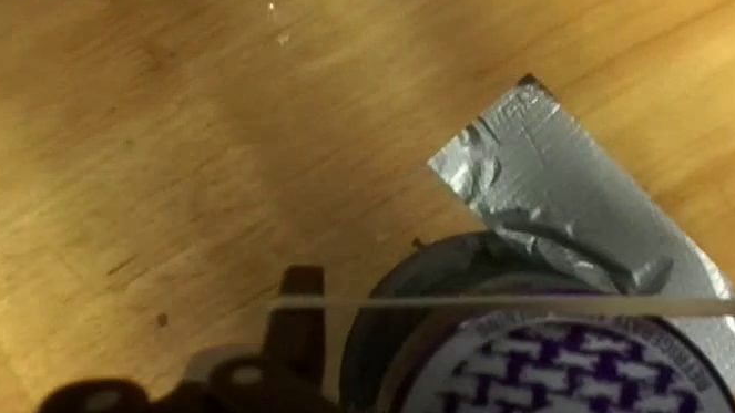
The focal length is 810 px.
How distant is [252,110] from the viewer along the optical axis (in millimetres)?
291

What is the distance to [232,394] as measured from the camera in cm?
11.2

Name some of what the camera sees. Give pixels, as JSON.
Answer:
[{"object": "thin pale rubber band", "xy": [440, 301]}]

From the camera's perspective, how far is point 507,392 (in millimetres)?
144

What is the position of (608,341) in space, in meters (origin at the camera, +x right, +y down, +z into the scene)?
(0.042, 0.024, 0.143)

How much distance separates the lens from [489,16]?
11.35 inches

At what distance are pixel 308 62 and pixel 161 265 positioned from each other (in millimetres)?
89

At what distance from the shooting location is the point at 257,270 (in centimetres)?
28.7

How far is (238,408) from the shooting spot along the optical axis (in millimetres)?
109

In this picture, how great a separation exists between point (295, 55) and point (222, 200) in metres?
0.058

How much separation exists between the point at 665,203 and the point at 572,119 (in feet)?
0.142

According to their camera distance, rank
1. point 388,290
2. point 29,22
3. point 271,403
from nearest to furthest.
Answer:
point 271,403
point 388,290
point 29,22

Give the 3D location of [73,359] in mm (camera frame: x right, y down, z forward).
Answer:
(-102, 53, 288)

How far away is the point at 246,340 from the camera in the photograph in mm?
286

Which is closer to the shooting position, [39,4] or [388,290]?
[388,290]

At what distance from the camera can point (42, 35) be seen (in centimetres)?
29.8

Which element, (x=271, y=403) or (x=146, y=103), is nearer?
(x=271, y=403)

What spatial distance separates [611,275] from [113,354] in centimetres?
17.5
